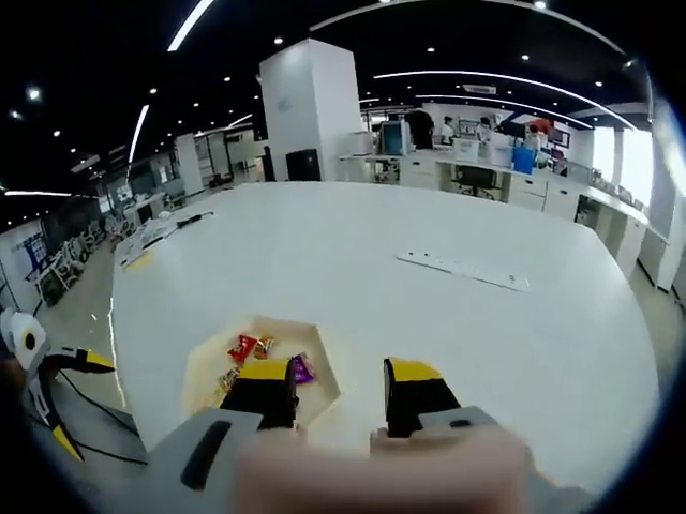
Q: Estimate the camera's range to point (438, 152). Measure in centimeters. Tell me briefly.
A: Around 236.9 centimeters.
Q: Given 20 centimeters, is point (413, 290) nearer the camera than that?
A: no
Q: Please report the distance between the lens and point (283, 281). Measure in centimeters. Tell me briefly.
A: Around 44.3 centimeters.
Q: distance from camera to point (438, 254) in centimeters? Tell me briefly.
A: Point (438, 254) sits about 46.5 centimeters away.
